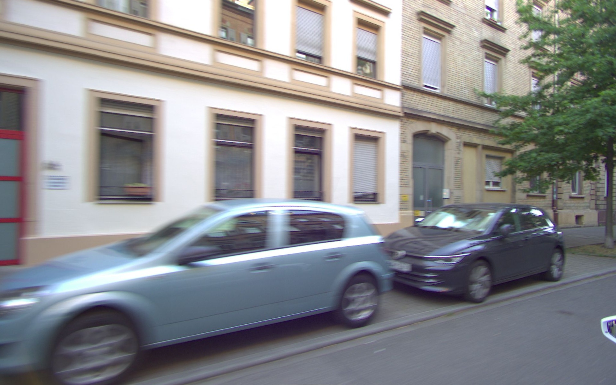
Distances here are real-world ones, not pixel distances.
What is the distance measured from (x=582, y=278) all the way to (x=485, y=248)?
3.22 m

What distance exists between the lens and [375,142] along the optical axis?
1045cm

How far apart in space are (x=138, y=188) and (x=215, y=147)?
89.3 inches

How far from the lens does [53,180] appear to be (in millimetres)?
6089

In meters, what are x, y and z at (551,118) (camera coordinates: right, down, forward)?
(7.22, -2.19, 9.47)

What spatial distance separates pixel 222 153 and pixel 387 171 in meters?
5.34

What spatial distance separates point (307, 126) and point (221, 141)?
247 cm

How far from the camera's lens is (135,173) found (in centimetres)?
757

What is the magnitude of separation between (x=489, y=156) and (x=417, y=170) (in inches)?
193

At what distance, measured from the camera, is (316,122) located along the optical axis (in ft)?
29.9

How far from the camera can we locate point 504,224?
5084mm

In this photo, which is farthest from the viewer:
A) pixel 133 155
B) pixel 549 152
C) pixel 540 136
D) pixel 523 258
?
pixel 540 136

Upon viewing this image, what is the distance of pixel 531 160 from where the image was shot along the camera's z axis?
10.3m

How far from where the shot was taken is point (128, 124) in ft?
24.3

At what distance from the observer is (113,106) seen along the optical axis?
22.1 feet

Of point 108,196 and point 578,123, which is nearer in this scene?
point 108,196

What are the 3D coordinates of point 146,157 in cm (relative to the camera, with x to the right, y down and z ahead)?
(-394, -86, 758)

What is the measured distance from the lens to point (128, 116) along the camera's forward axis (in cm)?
704

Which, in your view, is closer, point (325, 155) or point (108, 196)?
point (108, 196)

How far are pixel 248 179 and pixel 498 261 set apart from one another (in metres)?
6.03

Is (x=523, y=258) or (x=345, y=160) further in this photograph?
(x=345, y=160)

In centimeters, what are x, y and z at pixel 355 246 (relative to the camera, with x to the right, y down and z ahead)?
(53, 58, 370)

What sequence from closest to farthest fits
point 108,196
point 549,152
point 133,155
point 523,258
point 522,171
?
point 523,258, point 108,196, point 133,155, point 549,152, point 522,171
